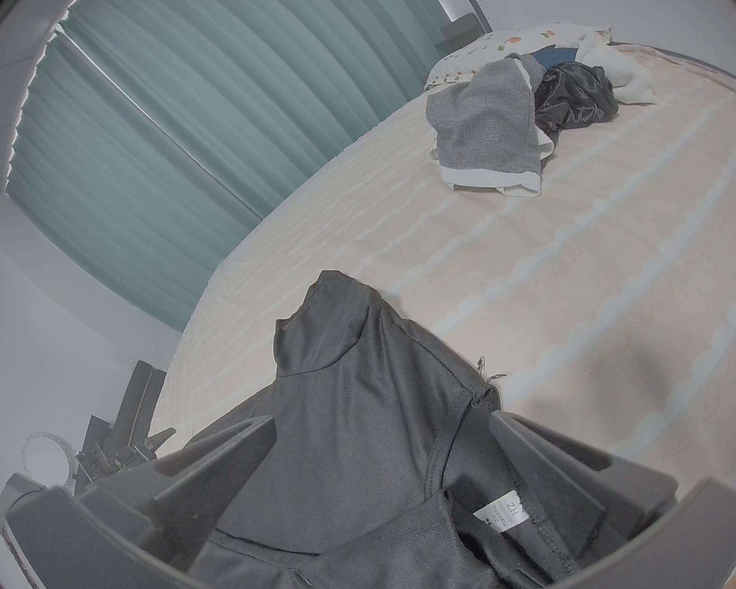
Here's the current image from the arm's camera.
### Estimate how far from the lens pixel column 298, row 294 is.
15.9 inches

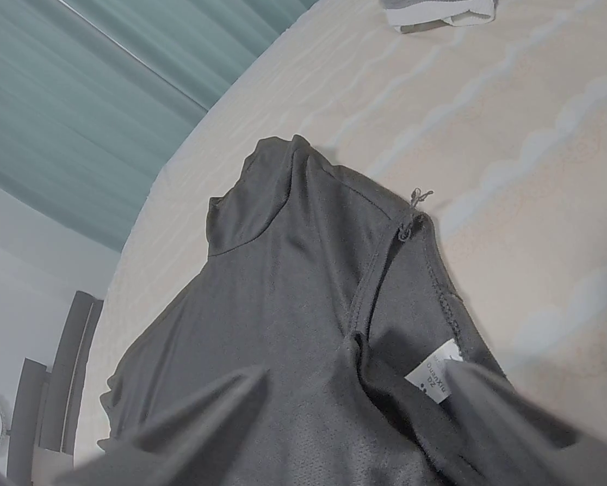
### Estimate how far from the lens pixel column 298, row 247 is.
8.7 inches

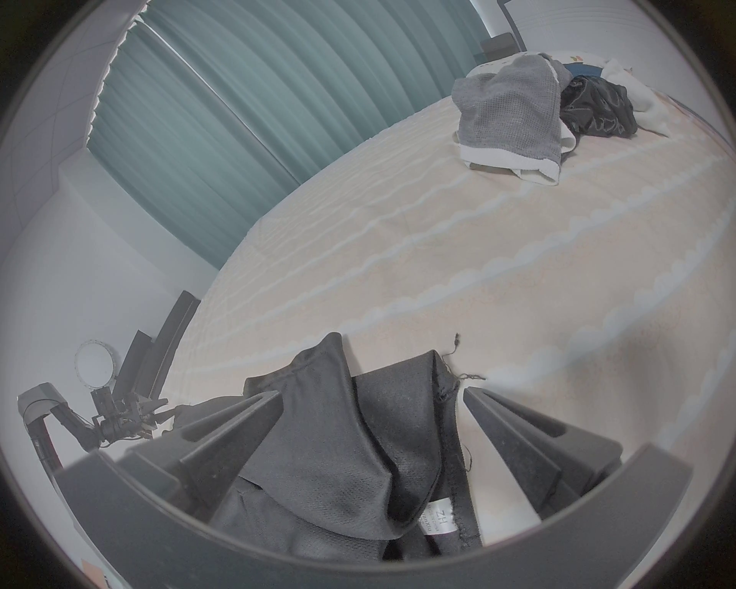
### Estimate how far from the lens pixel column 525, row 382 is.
3.5 inches

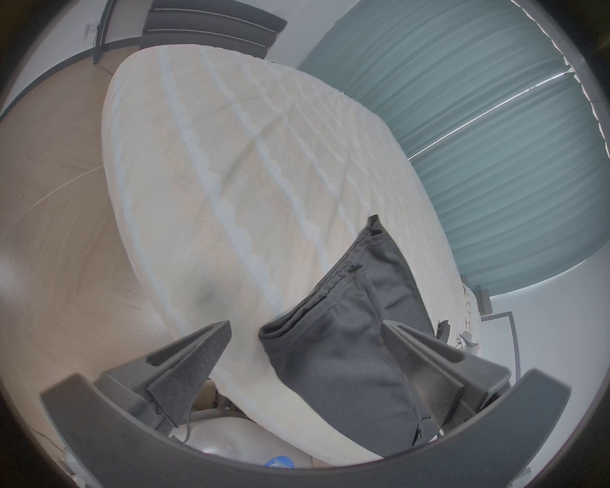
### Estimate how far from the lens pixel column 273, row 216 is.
6.1 inches

